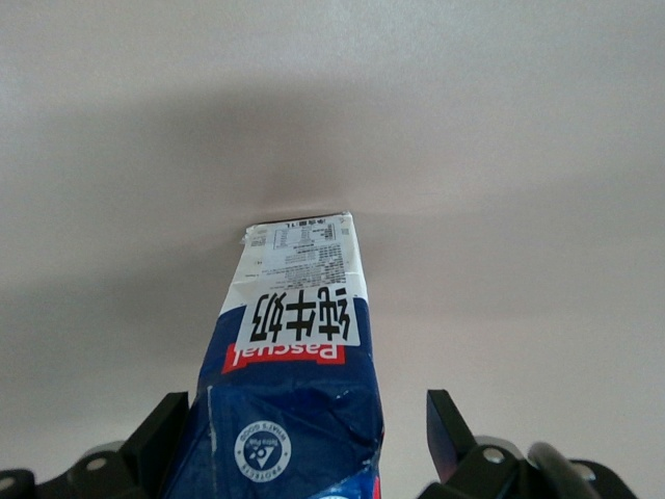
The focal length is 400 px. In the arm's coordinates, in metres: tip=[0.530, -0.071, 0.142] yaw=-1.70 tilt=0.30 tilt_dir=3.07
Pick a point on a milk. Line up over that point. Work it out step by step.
Milk: pixel (296, 312)
Spot straight below the gripper: (314, 254)
Offset right in the picture ~ -0.004 m
Offset up in the picture ~ 0.032 m (measured parallel to the ground, though from here the point appears below the landing spot)
Picture right, in the arm's axes = (cos(yaw), sin(yaw)) = (cos(-1.70), sin(-1.70)) = (-0.129, -0.992)
Picture up, in the arm's axes = (-sin(yaw), cos(yaw)) = (0.992, -0.129)
Move = offset right * picture right + offset up * picture up = -0.004 * (-0.129, -0.992) + 0.032 * (0.992, -0.129) = (0.032, 0.000) m
New position = tip + move = (0.530, -0.071) + (0.032, 0.000) = (0.562, -0.071) m
Length of the move = sqrt(0.032**2 + 0.000**2) = 0.032 m
Lined up to begin with (within 0.02 m)? 0.032 >= 0.02, so no
